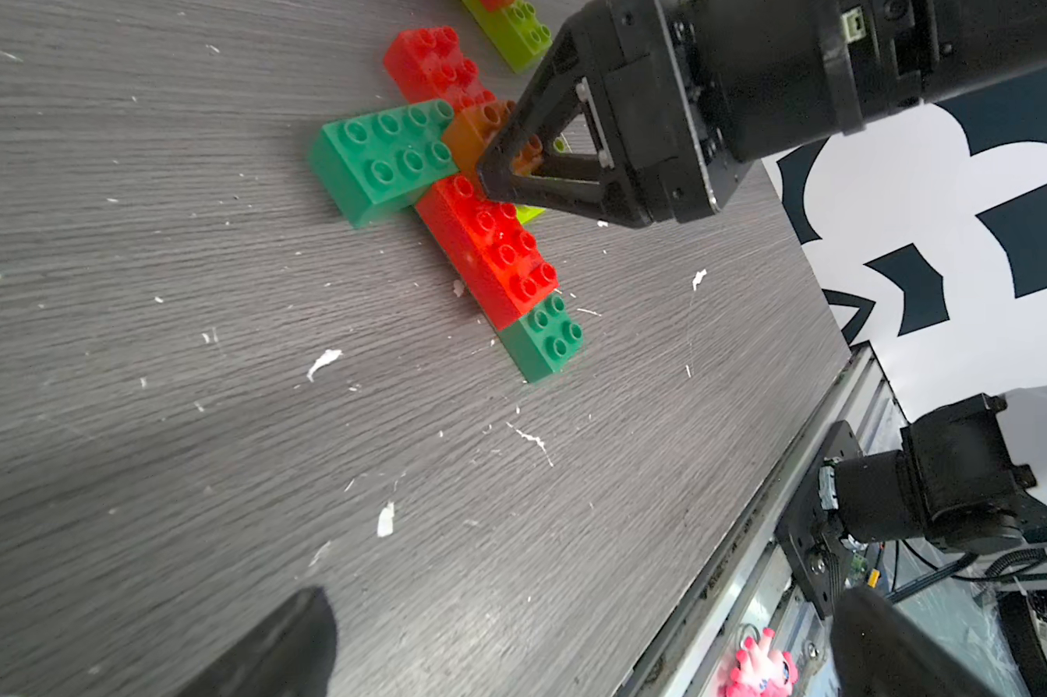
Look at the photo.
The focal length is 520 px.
- If my eyes are on the dark green lego brick seen at (380, 156) and I'm where the camera is, should I glance right or left to spot the pink toy?
- right
- Would the pink toy be on the left or right hand side of a person looking over the camera's shoulder?
- right
- In pixel coordinates where y counts downward from the top row, which of the dark green lego brick seen at (380, 156) or the pink toy has the larger y value?
- the pink toy
